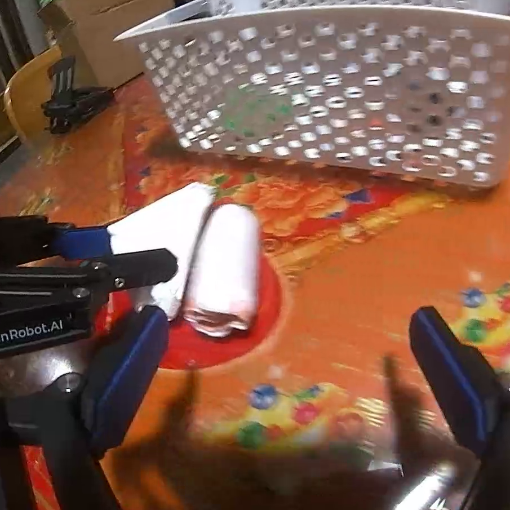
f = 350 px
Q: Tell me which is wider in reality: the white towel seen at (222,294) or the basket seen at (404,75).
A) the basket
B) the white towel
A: A
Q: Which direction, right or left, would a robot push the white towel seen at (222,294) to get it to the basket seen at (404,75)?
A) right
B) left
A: A
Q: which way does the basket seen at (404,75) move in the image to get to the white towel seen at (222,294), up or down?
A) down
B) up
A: A
